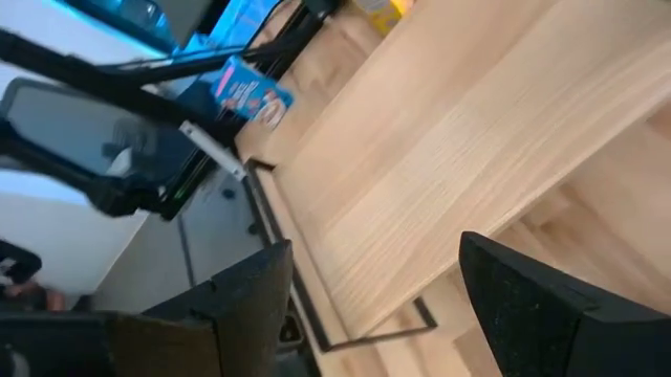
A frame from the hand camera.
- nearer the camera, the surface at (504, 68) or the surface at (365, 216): the surface at (504, 68)
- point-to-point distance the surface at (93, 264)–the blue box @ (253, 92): 353.2 cm
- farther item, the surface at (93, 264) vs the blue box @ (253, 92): the surface at (93, 264)
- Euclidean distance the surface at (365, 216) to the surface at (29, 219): 352.3 cm
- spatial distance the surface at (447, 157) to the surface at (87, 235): 365.0 cm
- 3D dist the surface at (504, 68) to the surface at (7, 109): 189.9 cm
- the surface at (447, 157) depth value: 24.9 cm
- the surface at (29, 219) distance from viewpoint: 271.6 cm
